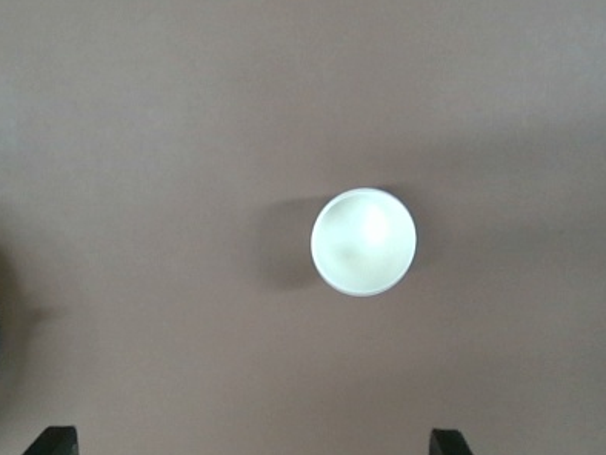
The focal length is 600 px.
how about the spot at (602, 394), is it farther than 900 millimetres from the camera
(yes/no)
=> no
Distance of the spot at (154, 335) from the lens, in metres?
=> It's 0.521 metres away.
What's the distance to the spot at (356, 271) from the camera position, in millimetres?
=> 469 millimetres, roughly.
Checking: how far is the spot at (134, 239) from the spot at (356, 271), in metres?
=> Approximately 0.191 metres.
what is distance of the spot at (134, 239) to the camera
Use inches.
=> I'd estimate 20.0 inches.
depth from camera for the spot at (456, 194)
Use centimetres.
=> I'd say 52.1 centimetres.
